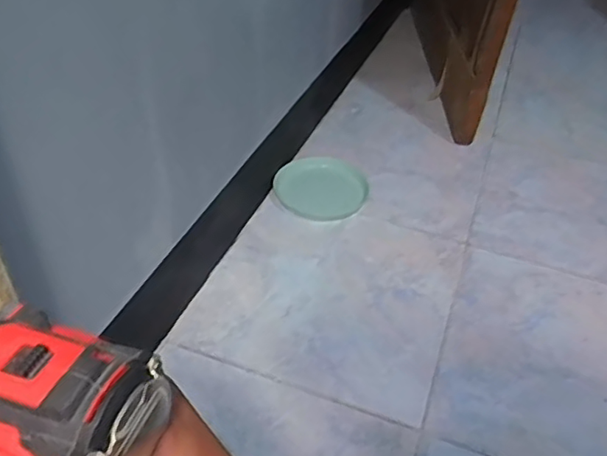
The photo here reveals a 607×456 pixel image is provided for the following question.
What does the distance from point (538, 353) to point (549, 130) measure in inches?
26.05

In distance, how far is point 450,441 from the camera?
0.718 m

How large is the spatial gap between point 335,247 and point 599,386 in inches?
18.17

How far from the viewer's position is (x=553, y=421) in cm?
74.0

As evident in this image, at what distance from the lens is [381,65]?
1.520 m

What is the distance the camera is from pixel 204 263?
0.900 meters

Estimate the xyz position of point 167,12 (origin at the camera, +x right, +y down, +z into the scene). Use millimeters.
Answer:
(-141, -225, 595)

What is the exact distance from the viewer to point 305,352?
0.817m

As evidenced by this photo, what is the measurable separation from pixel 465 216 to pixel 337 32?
0.479 metres

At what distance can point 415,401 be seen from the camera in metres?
0.758

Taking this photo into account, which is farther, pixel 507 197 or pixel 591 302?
pixel 507 197

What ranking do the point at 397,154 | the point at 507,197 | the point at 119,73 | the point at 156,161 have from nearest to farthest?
the point at 119,73
the point at 156,161
the point at 507,197
the point at 397,154

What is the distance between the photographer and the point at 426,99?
55.01 inches

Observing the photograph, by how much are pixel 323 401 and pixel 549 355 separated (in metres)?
0.347

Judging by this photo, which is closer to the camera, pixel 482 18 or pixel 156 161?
pixel 156 161

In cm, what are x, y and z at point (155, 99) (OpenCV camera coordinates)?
(-16.1, -13.9, 62.1)

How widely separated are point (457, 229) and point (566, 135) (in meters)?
0.460

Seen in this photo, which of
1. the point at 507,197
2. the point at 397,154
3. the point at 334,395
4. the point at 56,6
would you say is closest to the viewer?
the point at 56,6

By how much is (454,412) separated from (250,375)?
0.284 meters

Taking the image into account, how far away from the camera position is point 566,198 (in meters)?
1.123

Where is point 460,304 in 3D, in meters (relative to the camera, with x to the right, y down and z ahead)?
(0.253, 0.123, 0.895)

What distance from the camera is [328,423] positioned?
28.91 inches

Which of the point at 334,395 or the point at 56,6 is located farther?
the point at 334,395
